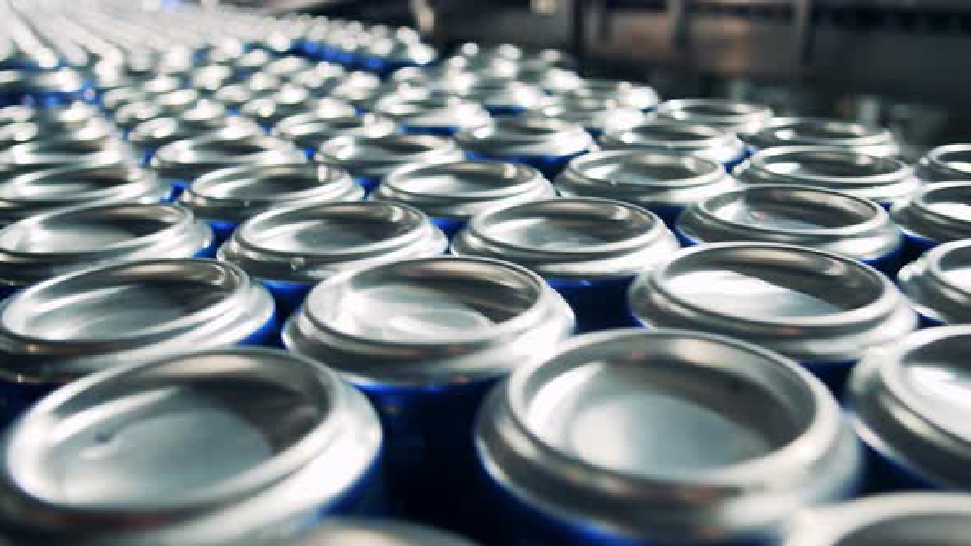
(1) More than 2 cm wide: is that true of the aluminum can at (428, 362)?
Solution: yes
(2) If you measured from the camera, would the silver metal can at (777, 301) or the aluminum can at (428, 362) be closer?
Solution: the aluminum can
